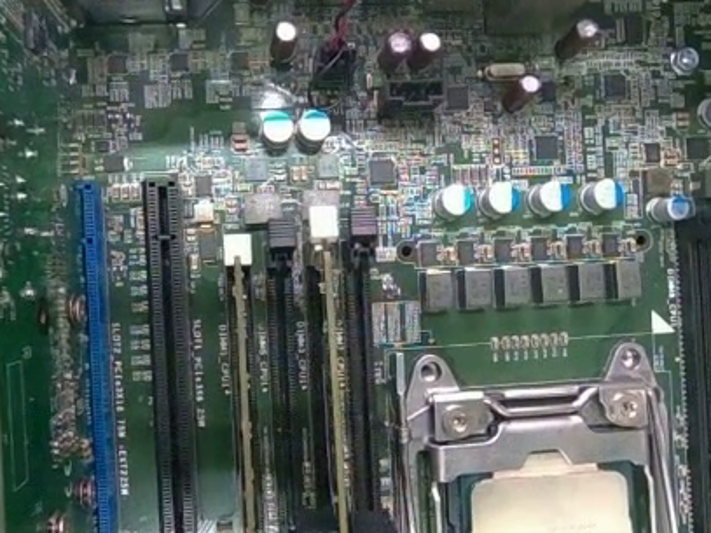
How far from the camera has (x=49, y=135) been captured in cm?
13.8

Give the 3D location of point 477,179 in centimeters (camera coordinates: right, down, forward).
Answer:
(3.3, -2.4, 19.0)

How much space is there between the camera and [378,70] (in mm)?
186

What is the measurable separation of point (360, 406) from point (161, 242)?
0.067 m

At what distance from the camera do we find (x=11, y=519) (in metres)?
0.106

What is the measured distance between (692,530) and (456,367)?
81 millimetres

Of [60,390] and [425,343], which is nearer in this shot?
[60,390]

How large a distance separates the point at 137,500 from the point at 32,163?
93mm

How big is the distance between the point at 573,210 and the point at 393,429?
0.253 feet

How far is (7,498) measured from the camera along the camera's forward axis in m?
0.106

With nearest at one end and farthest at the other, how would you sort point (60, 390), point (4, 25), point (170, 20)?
1. point (4, 25)
2. point (60, 390)
3. point (170, 20)

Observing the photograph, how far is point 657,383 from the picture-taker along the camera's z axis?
0.197m

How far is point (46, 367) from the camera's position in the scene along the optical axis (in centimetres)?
12.8

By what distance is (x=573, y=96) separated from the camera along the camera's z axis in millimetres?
196

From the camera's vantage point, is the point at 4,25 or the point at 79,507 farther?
the point at 79,507

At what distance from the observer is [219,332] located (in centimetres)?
17.7

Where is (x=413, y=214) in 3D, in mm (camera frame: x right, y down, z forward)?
(15, -14, 187)

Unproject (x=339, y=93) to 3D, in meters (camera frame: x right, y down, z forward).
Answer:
(-0.004, -0.046, 0.185)

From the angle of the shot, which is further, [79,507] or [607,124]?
[607,124]

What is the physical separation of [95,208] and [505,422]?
11.9 cm

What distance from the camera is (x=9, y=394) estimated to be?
0.109m

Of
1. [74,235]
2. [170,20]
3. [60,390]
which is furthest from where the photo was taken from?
[170,20]

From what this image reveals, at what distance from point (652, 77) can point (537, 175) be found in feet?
0.146
